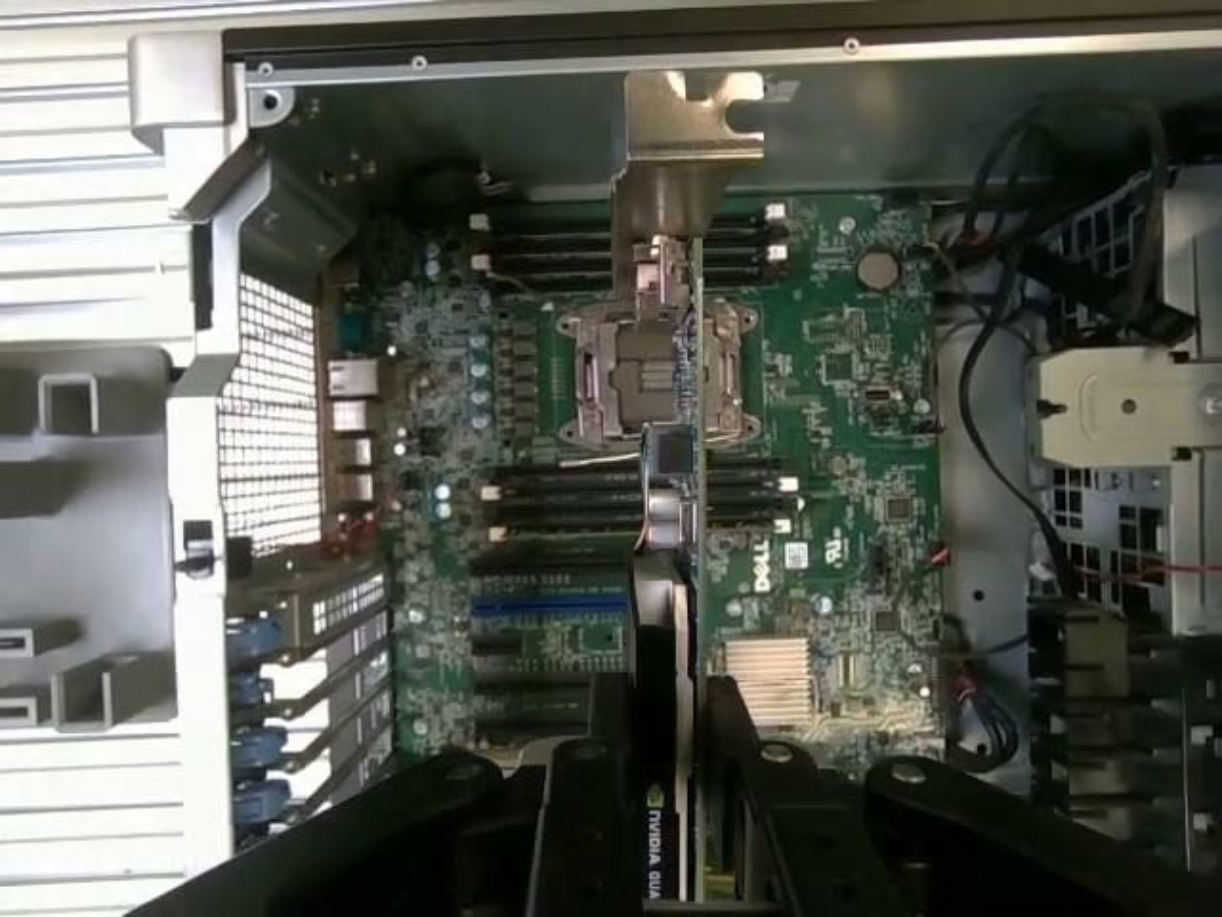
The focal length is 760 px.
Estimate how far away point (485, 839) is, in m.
0.10
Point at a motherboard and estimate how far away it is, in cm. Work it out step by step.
Location: (520, 392)
Endpoints: (373, 500), (938, 481)
Span in pixels = sqrt((938 - 373)^2 + (500 - 481)^2) = 565 px
Real span: about 29.0 cm
Depth = focal length * real span / span in pixels = 760 * 29.0 / 565 = 39.0 cm
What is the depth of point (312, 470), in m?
0.35
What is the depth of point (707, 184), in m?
0.14
